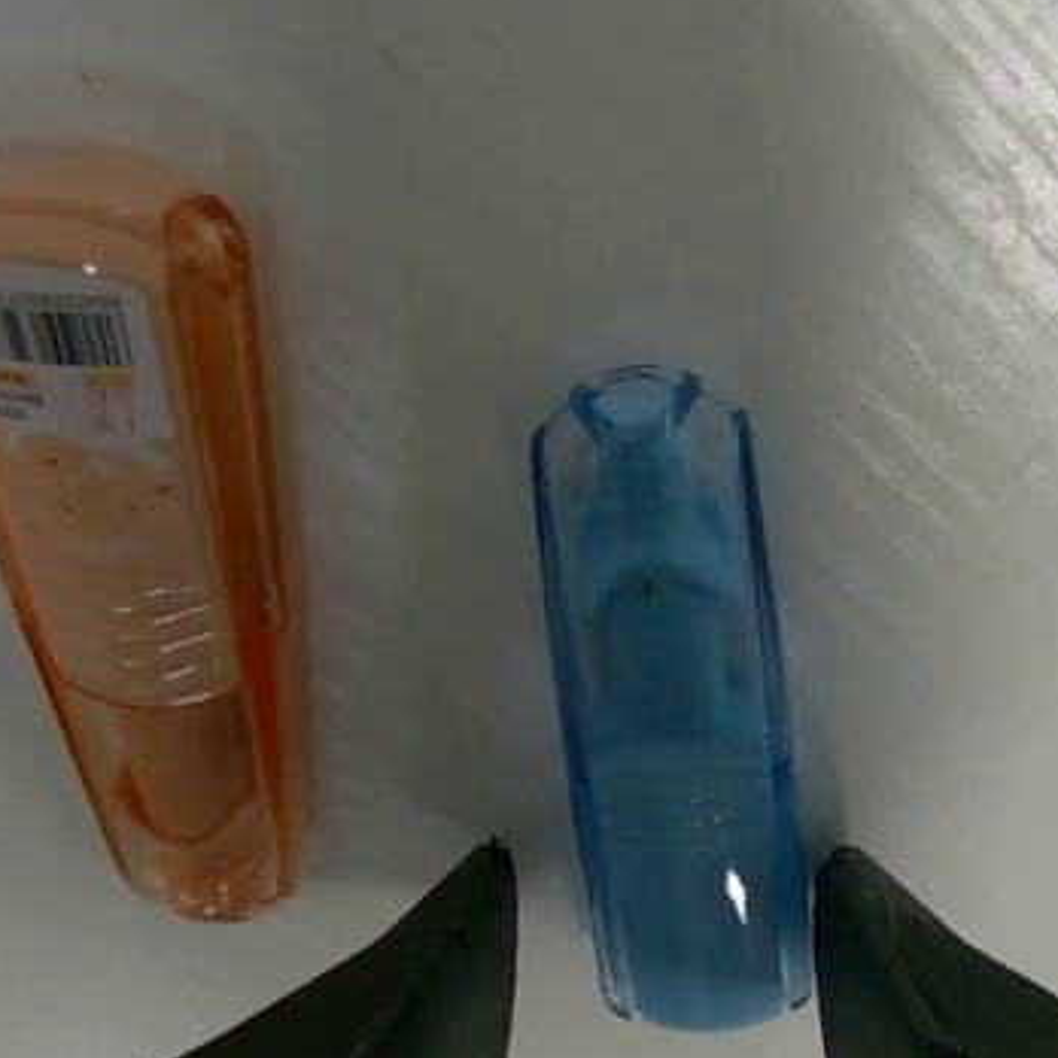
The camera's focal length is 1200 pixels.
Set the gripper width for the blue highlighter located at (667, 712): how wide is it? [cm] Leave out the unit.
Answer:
2.4
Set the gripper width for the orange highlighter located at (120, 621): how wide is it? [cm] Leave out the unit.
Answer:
2.8
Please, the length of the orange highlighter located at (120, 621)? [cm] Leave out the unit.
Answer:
8.0
